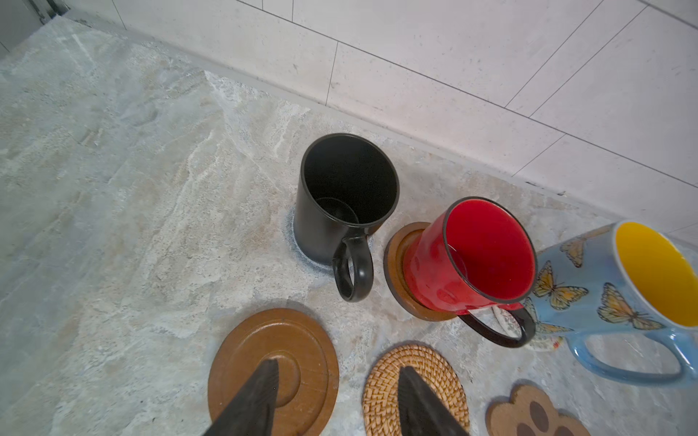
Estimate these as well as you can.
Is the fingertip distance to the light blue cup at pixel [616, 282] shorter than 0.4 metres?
Yes.

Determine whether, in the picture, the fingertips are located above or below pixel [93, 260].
Below.

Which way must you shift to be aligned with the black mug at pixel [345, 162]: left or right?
right

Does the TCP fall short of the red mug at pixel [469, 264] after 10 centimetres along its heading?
Yes.

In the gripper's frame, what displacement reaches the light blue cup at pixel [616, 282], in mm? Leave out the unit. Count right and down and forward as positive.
(221, 31, 91)

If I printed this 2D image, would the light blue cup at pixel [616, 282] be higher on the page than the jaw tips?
Yes.

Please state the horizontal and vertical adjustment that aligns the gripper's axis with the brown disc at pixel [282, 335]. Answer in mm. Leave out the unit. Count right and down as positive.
(-49, 95)

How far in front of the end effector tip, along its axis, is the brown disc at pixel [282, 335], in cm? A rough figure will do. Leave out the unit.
10

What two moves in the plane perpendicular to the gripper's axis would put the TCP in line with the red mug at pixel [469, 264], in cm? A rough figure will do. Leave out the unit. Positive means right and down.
(15, 7)

